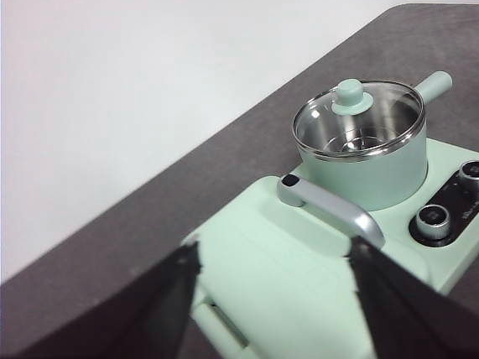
(1) how far do I still have to push forward to be even with the steamer seen at (369, 179)
Solution: 28.3 cm.
(2) The steamer seen at (369, 179) - right of the hand or not? Return a boolean.
Solution: True
